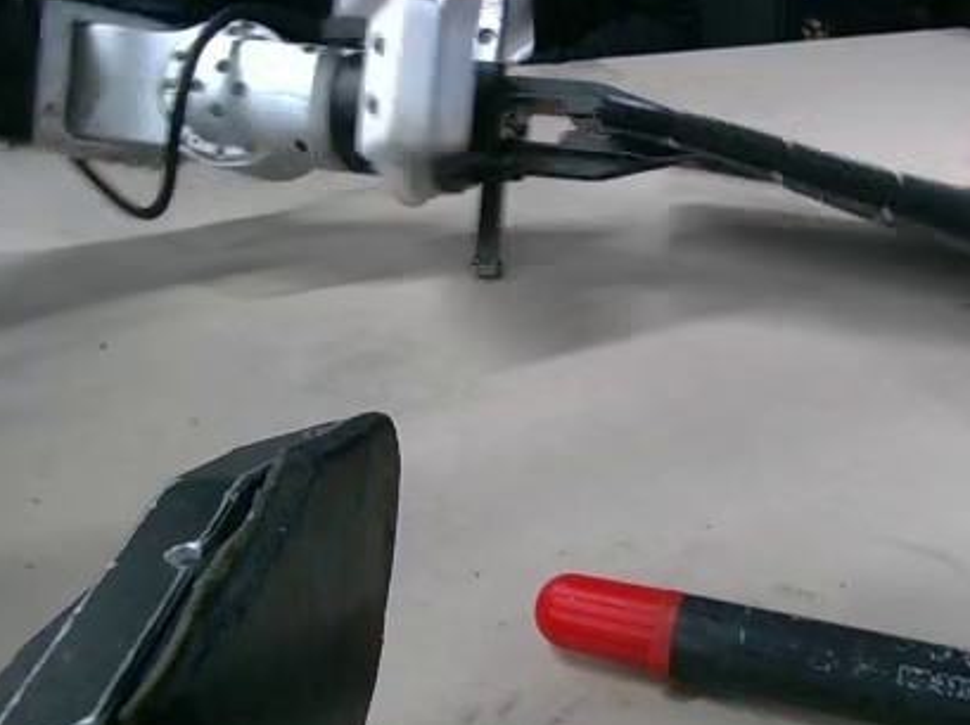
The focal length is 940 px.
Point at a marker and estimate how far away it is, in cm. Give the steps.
Pixel: (845, 657)
Endpoints: (835, 713), (852, 627)
Apparent size = √((852 − 835)² + (713 − 627)²) = 88 px
Physical size ≈ 1.8 cm
Depth = focal length × physical size / apparent size = 940 × 1.8 / 88 = 19.2 cm
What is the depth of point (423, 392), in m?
0.312
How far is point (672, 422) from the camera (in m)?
0.295
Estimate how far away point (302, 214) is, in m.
0.451
